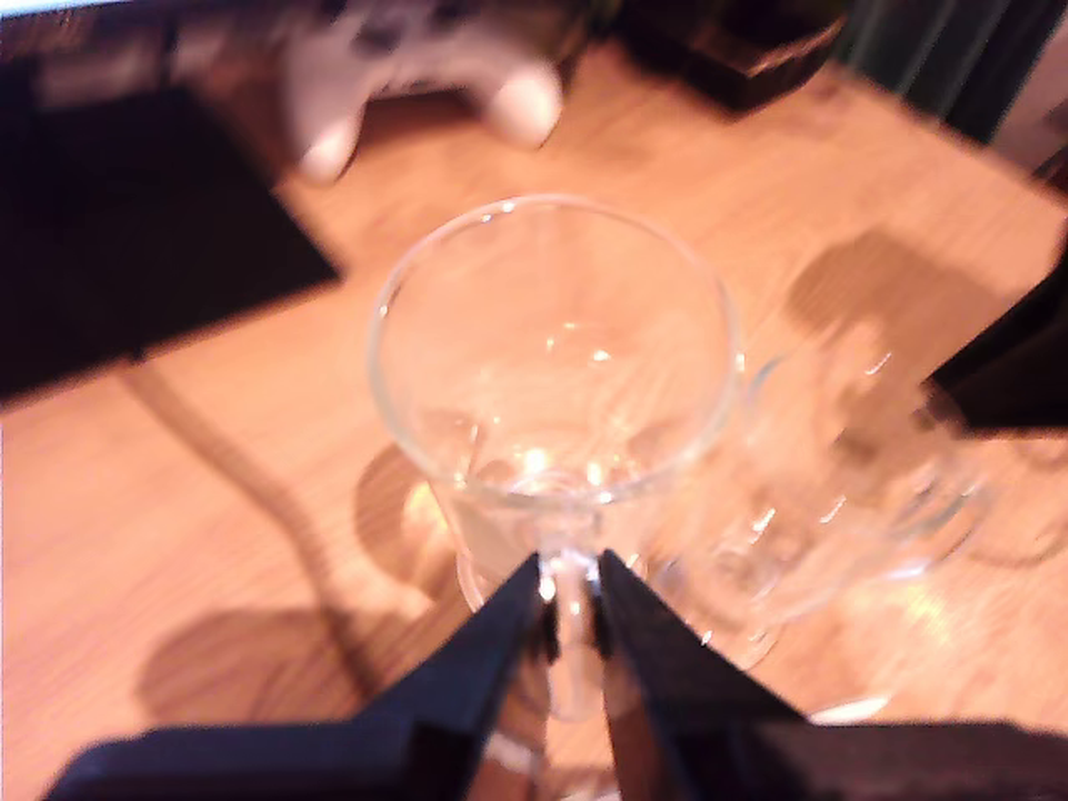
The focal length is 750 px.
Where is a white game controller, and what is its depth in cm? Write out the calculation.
Location: (387, 49)
Opposite edges: (284, 101), (539, 57)
Size in pixels = sqrt((539 - 284)^2 + (101 - 57)^2) = 259 px
Actual size: about 15.3 cm
Depth = focal length * actual size / size in pixels = 750 * 15.3 / 259 = 44.3 cm
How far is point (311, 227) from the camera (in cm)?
38.8
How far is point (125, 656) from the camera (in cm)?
24.8
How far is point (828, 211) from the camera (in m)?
0.483
